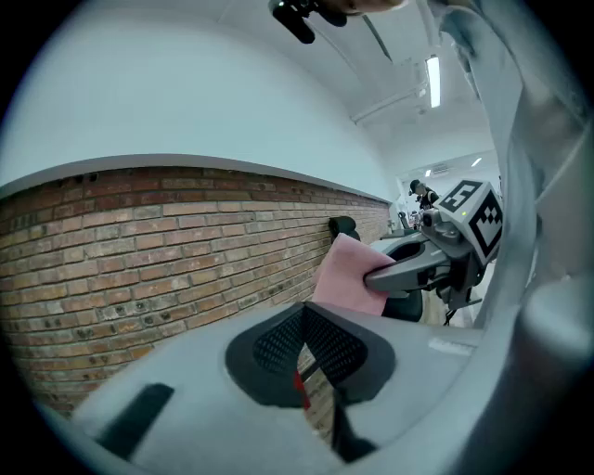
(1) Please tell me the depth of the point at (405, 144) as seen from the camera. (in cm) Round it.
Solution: 263
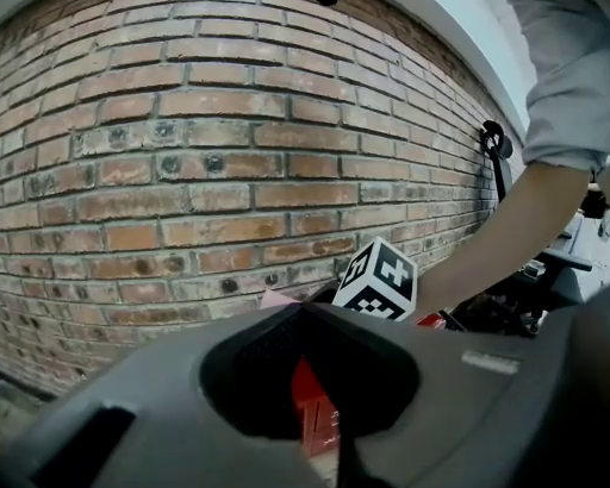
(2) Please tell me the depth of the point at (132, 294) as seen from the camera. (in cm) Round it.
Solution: 28
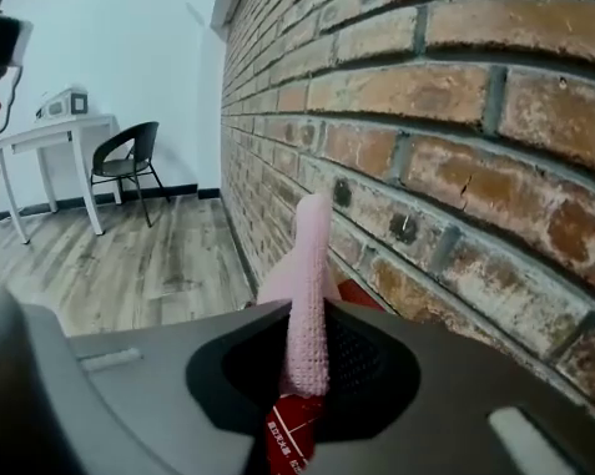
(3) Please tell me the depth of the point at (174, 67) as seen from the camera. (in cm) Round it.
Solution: 96
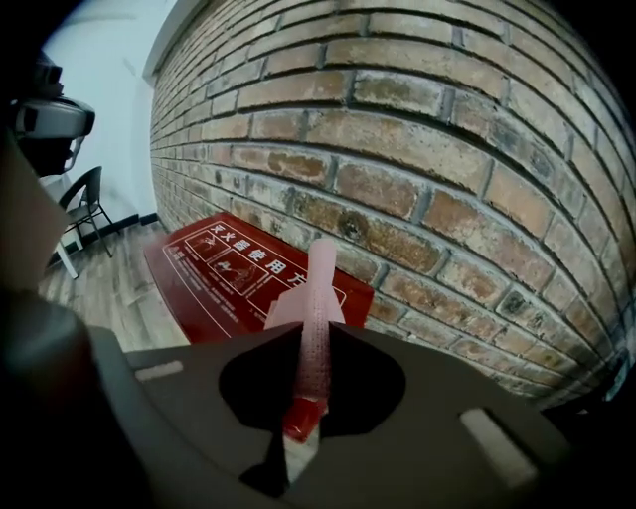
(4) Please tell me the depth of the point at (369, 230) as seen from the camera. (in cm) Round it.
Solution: 20
